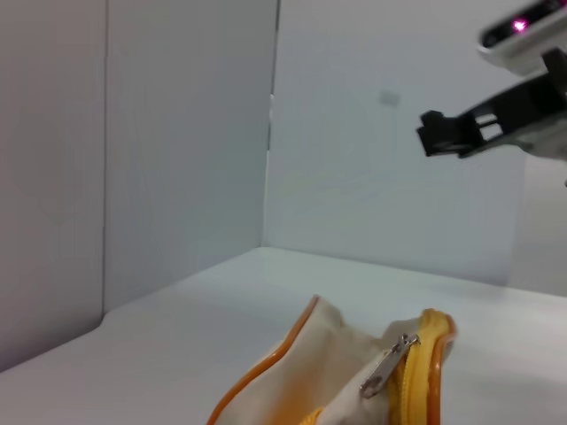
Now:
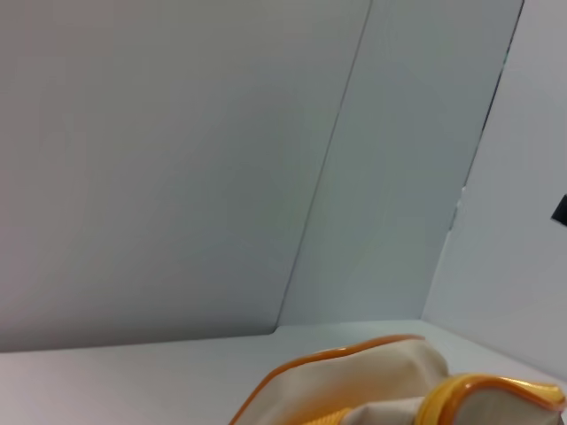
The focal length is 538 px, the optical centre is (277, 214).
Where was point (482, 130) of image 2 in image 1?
[274, 39]
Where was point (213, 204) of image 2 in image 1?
out of view
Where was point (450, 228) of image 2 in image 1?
[268, 148]
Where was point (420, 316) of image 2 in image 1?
[261, 243]
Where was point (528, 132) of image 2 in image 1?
[318, 33]
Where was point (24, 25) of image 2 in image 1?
out of view
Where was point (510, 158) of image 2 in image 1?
[307, 63]
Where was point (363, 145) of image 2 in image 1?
[148, 84]
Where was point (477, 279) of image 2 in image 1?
[304, 192]
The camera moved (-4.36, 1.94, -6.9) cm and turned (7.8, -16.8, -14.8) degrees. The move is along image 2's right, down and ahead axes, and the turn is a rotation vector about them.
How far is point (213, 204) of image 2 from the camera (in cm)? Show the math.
Match in image 1: out of view, so can't triangulate
Depth by eye ≈ 53.7 cm
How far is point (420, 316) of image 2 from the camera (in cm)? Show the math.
Match in image 1: (261, 243)
Lens distortion: small
Without the rotation = (261, 243) rotated by (-7.8, 16.8, 14.8) degrees = (404, 335)
Disparity in y = 335 - 316 = 19 px
Pixels from centre = 335 - 214 = 121 px
Depth = (focal length * move down - pixels from centre * move ahead) / disparity = (538 * 1.94 - 121 * (-6.9)) / 19 = (1043.72 - (-834.9)) / 19 = 1878.62 / 19 = 98.9 cm
